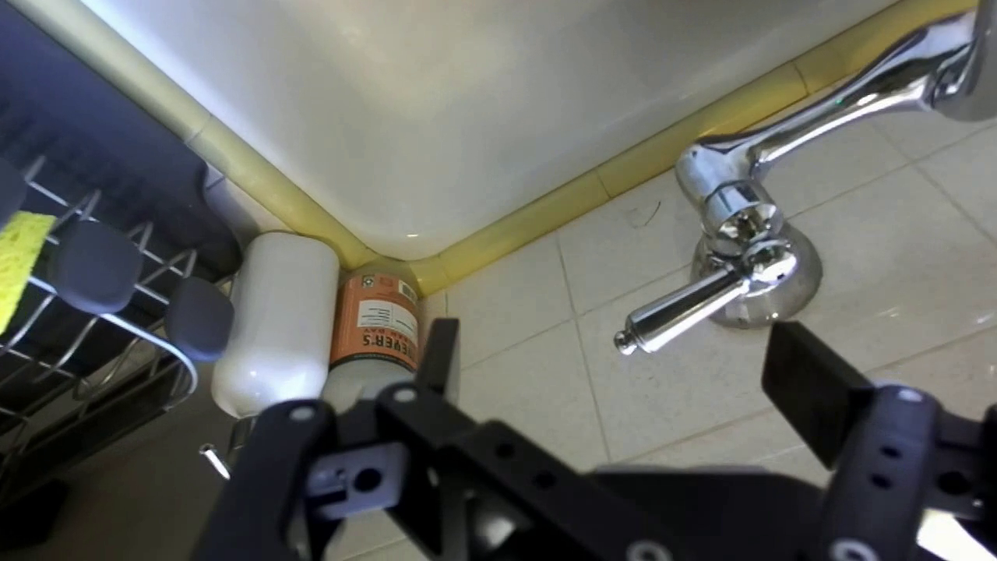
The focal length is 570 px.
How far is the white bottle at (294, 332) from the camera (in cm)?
36.2
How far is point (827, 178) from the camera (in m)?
0.35
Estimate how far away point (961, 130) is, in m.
0.32
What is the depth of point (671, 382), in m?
0.33
